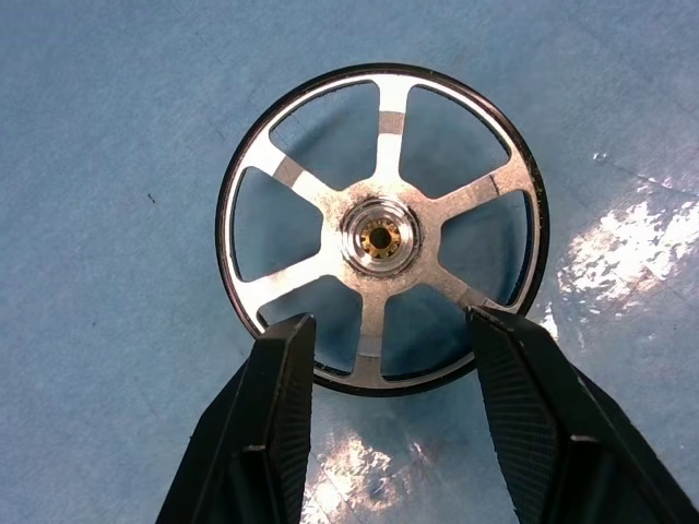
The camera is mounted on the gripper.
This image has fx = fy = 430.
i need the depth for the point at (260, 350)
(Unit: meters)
Approximately 0.082 meters.

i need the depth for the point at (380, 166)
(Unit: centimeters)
Looks like 11.1 centimeters.

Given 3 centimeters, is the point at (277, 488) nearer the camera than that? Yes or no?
No

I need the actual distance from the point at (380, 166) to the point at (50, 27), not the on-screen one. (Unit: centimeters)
It's about 15.6 centimeters.

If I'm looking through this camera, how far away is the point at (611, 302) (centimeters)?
11.6 centimeters or so.

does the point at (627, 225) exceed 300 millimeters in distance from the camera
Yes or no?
No

